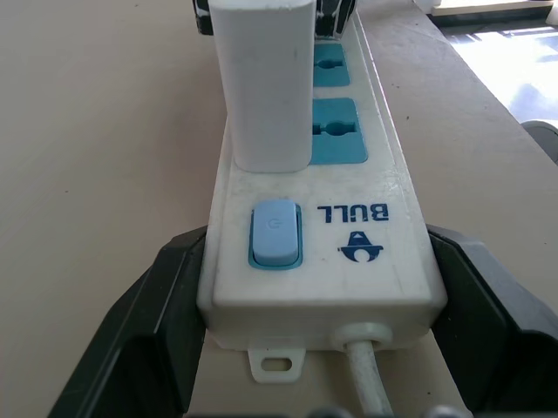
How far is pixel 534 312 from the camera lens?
60mm

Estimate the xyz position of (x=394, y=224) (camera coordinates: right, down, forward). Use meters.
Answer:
(0.030, 0.003, 0.089)

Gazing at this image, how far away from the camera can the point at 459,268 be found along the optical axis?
0.240 ft

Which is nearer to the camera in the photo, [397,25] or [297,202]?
[297,202]

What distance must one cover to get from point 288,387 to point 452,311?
49mm

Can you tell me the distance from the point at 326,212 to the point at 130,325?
55mm

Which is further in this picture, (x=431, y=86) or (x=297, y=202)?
(x=431, y=86)

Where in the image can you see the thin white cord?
(371, 383)

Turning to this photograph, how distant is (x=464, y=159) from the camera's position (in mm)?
153

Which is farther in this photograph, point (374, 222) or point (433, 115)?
point (433, 115)

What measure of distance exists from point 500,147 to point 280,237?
0.427 feet

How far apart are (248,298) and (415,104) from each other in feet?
0.502

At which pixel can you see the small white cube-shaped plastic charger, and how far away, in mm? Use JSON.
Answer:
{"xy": [262, 88], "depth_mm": 85}

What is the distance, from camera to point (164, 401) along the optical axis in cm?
6.7

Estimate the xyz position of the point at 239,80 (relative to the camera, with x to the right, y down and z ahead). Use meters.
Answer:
(-0.010, -0.032, 0.084)

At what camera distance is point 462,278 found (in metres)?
0.072

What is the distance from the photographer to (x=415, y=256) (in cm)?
8.2

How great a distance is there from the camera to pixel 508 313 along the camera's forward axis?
60 millimetres

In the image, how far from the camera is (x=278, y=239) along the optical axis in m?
0.084

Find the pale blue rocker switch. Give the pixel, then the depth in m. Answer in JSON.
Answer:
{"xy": [275, 232], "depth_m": 0.085}
